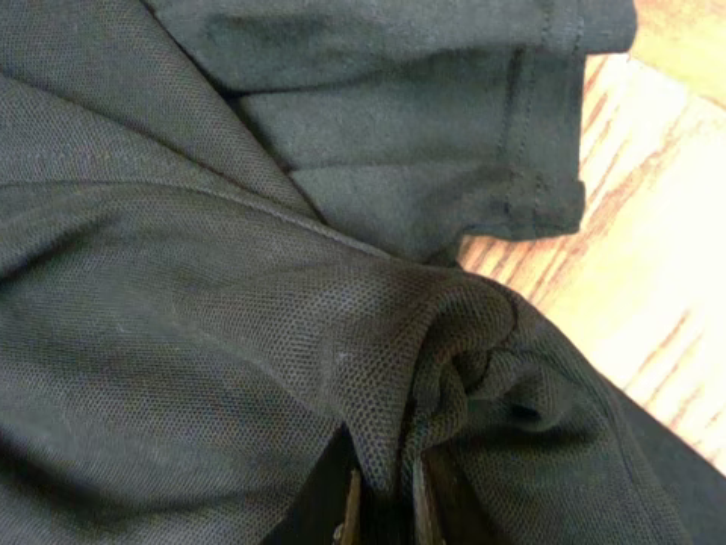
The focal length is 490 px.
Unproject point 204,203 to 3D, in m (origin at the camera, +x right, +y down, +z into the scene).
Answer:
(-0.038, -0.017, 0.121)

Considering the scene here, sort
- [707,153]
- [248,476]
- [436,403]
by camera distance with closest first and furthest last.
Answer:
[436,403], [248,476], [707,153]

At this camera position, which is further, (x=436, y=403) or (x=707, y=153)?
(x=707, y=153)

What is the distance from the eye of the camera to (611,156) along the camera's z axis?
14.0 cm

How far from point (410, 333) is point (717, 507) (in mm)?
100

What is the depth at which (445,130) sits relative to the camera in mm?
136

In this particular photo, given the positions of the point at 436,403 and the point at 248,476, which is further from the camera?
the point at 248,476

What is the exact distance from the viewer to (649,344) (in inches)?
5.18

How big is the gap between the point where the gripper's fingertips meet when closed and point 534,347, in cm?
4.1

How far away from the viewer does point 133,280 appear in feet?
0.409

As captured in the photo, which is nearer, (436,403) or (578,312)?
(436,403)

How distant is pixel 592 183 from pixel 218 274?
107mm

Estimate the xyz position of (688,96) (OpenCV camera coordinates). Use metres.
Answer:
(0.097, -0.052, 0.139)

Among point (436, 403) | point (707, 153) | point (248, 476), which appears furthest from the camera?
point (707, 153)

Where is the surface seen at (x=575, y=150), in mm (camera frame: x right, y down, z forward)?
(61, -35, 138)

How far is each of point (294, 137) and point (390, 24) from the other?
0.136 ft

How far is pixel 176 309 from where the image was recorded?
0.120 meters

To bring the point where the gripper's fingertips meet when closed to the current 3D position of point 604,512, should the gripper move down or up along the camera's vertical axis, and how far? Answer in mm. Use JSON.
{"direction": "down", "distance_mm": 20}

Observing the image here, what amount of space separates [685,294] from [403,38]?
0.339 ft

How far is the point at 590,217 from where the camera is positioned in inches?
5.43

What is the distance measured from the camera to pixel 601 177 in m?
0.139

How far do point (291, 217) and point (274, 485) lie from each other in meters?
0.062

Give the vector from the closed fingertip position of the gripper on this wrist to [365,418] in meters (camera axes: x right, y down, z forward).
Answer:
(-0.004, -0.010, -0.012)

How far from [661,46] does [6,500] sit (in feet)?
0.707

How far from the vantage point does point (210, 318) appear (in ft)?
0.376

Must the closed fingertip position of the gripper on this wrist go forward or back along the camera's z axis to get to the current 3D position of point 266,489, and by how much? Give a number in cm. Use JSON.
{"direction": "forward", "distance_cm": 1.9}

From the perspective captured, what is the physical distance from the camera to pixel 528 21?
9.7 centimetres
